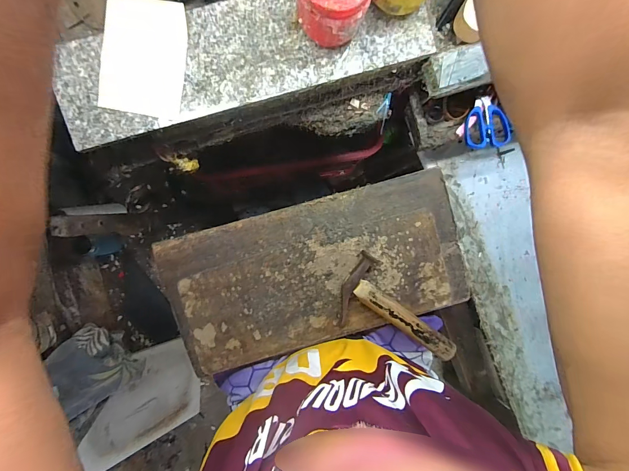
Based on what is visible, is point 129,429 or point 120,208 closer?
point 129,429

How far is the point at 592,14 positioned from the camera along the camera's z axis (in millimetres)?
153

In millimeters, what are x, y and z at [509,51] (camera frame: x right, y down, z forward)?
(119, -112, 193)

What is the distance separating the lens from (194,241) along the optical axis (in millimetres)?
536

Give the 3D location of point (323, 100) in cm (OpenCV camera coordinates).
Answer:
(1.6, -23.6, 55.6)

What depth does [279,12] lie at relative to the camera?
477 millimetres

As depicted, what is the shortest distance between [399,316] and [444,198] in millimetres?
224

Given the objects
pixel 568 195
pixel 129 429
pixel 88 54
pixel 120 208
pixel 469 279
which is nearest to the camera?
pixel 568 195

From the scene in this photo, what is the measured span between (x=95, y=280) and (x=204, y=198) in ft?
1.444

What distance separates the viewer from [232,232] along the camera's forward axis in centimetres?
54.0

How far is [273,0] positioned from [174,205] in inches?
31.23

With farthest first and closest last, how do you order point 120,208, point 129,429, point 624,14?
point 120,208 → point 129,429 → point 624,14

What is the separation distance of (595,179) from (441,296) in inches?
16.90

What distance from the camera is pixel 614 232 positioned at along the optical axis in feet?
0.531

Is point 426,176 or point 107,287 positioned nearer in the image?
point 426,176

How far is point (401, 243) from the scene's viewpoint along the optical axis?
561 mm

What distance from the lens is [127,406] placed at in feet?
2.875

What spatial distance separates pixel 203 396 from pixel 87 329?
24.01 inches

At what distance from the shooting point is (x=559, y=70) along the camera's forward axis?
0.174 metres

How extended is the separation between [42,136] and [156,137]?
38.4 cm

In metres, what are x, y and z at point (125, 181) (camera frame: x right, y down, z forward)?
(-0.648, -0.185, 1.089)

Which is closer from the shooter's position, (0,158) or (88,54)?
(0,158)

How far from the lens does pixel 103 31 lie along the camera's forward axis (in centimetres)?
46.2
